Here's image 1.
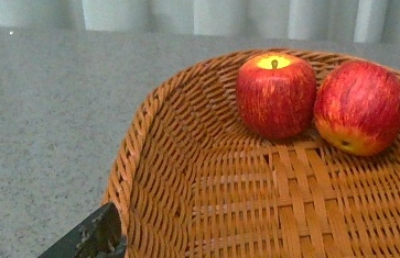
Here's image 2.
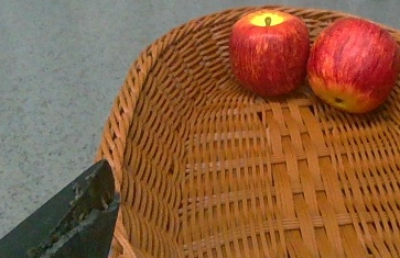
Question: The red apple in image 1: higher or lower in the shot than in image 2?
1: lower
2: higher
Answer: 1

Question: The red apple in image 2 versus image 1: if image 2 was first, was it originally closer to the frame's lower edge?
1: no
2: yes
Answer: 1

